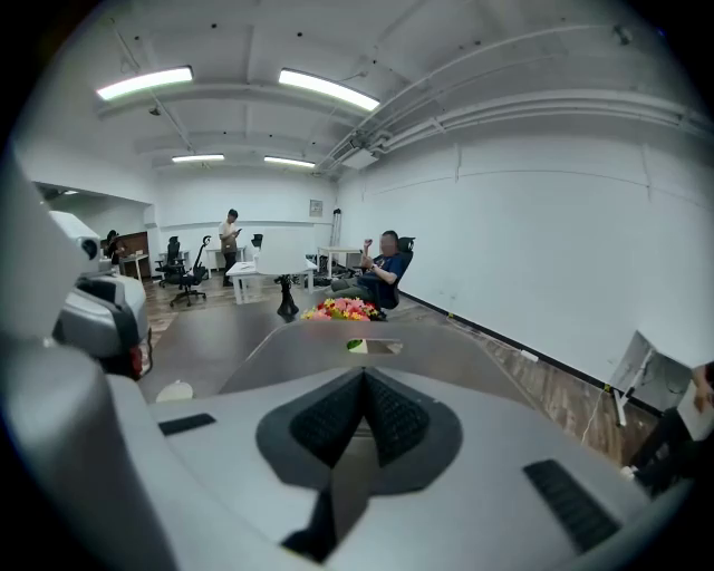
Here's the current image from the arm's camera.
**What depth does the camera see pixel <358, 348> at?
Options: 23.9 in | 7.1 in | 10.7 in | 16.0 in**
16.0 in

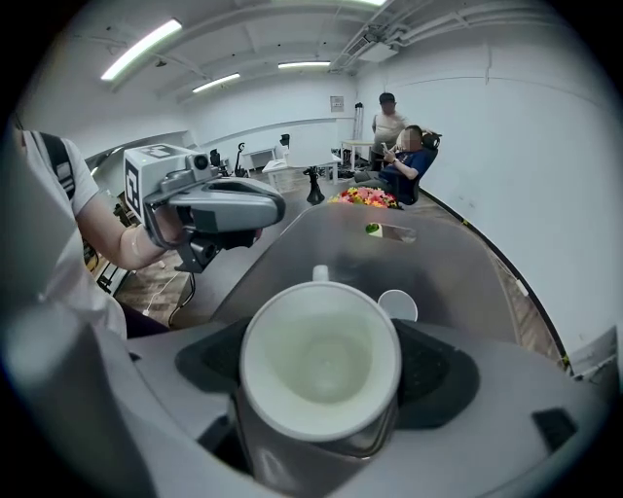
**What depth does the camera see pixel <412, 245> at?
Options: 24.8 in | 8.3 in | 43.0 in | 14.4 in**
8.3 in

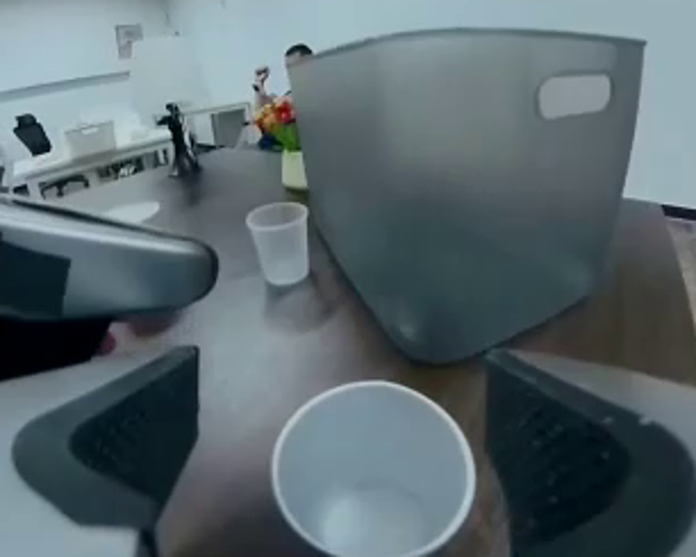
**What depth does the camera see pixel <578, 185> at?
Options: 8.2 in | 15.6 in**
8.2 in

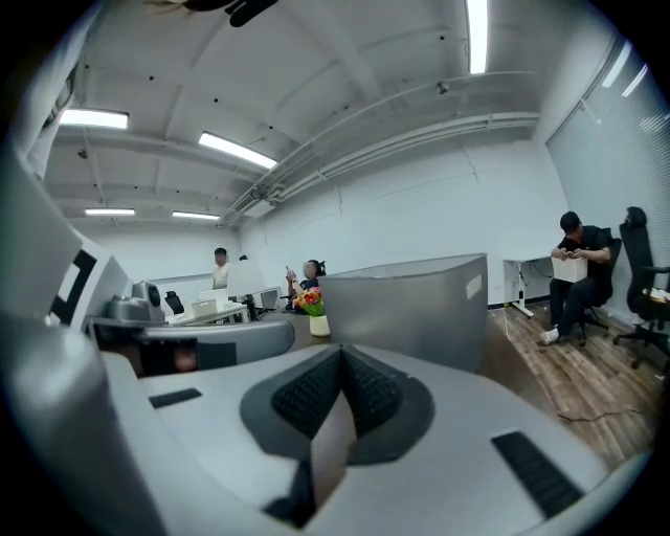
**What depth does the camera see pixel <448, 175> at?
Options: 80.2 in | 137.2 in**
80.2 in

